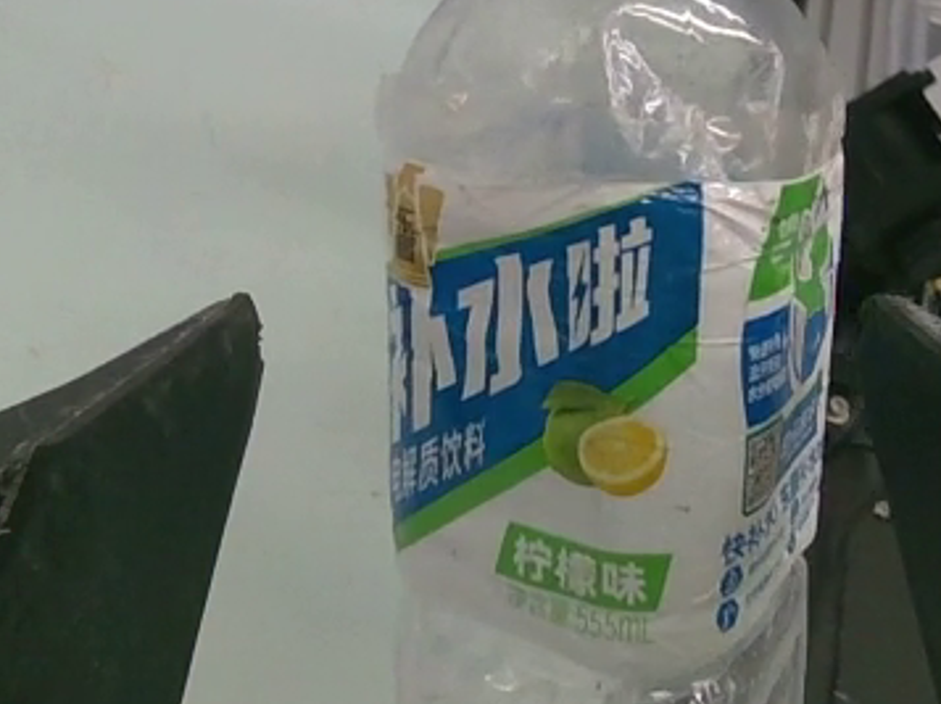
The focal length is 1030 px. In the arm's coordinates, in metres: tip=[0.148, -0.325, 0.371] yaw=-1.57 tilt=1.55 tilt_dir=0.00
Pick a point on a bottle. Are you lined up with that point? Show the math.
Bottle: at (607, 117)
Where the gripper would land if lowered vertically: (555, 325)
Offset right in the picture ≈ 0.004 m
Offset up in the picture ≈ 0.016 m
Picture right, in the arm's axes = (cos(yaw), sin(yaw)) = (cos(-1.57), sin(-1.57)) = (0.001, -1.000)
Picture up, in the arm's axes = (-sin(yaw), cos(yaw)) = (1.000, 0.001)
Move = offset right · picture right + offset up · picture up = 0.004 · (0.001, -1.000) + 0.016 · (1.000, 0.001) = (0.016, -0.004) m
Goal = tip + move = (0.148, -0.325) + (0.016, -0.004) = (0.164, -0.329) m
Length of the move = √(0.016² + (-0.004)²) = 0.016 m
Lined up (within 0.02 m)? 0.016 < 0.02, so yes
